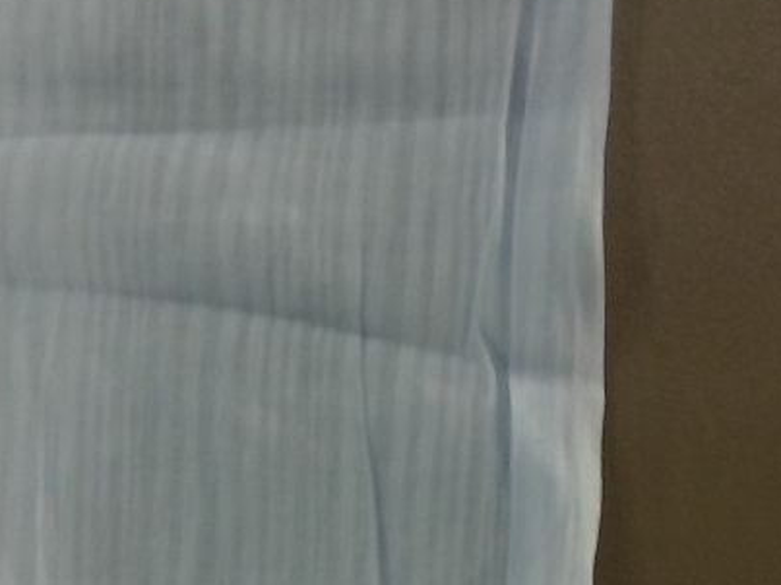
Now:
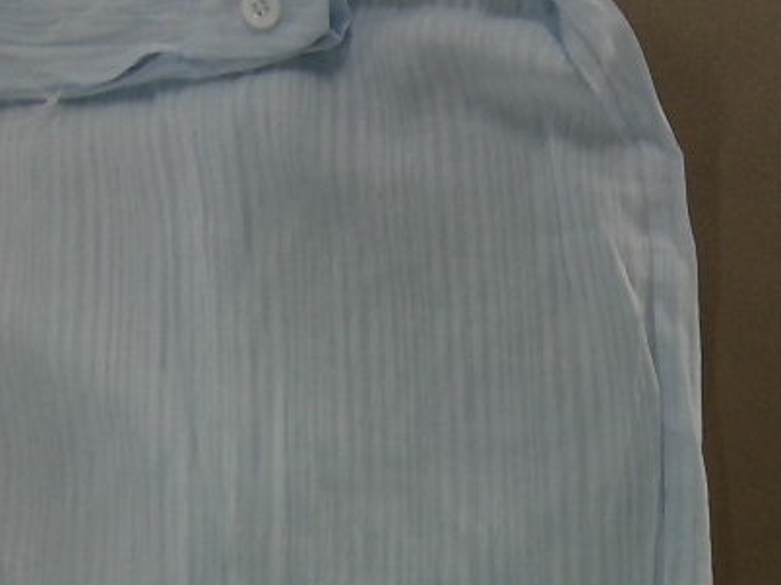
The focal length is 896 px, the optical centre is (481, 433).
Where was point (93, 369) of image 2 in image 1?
out of view
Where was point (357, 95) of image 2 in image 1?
out of view
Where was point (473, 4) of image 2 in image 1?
out of view
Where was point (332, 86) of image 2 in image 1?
out of view
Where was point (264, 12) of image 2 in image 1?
out of view
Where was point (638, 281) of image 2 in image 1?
out of view
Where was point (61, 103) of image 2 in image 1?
out of view
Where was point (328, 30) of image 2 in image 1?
out of view
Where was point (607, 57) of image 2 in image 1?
out of view
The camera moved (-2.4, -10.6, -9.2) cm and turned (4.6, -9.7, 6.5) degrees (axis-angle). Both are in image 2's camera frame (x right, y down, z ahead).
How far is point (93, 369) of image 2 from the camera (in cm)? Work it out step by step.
In image 1: out of view, so can't triangulate
Depth ≈ 29.8 cm
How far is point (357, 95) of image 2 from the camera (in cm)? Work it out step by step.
In image 1: out of view, so can't triangulate
Depth ≈ 28.5 cm
